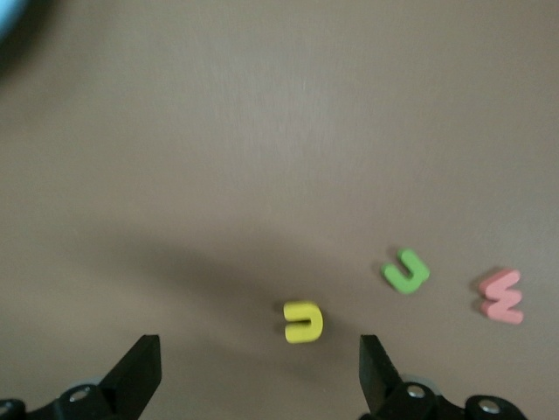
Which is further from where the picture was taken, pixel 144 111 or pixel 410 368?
pixel 410 368

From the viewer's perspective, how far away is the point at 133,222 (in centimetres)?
20.7

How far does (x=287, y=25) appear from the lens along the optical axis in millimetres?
203

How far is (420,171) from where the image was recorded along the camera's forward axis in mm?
215

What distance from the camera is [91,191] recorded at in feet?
0.67

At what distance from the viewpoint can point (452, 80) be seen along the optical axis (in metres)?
0.21

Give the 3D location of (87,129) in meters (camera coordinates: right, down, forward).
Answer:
(-0.117, -0.050, 0.201)

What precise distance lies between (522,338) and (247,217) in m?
0.20

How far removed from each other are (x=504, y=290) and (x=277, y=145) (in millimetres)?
174

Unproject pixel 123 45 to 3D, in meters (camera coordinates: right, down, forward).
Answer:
(-0.094, -0.100, 0.198)

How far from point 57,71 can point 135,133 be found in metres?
0.06

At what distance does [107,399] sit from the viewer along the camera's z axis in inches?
4.30

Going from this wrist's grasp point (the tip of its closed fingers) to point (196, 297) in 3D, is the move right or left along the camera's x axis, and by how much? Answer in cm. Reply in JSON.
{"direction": "left", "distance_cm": 4.4}

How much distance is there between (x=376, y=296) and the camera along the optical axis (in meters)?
0.22

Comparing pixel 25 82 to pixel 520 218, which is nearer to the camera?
pixel 25 82

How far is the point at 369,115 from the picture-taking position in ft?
0.69

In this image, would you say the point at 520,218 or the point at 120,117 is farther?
the point at 520,218

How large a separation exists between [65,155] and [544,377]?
34.7cm

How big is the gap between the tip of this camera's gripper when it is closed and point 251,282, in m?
0.06

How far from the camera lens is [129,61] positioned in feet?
0.66

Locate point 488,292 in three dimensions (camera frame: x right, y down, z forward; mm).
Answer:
(134, 51, 218)

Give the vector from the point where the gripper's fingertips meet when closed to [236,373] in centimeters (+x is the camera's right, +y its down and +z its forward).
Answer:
(-2.0, 4.1, 5.5)

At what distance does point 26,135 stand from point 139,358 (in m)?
0.16

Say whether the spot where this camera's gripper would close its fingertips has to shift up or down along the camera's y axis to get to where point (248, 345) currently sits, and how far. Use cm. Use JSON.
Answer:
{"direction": "down", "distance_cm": 2.3}

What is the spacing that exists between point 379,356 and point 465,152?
0.15 metres
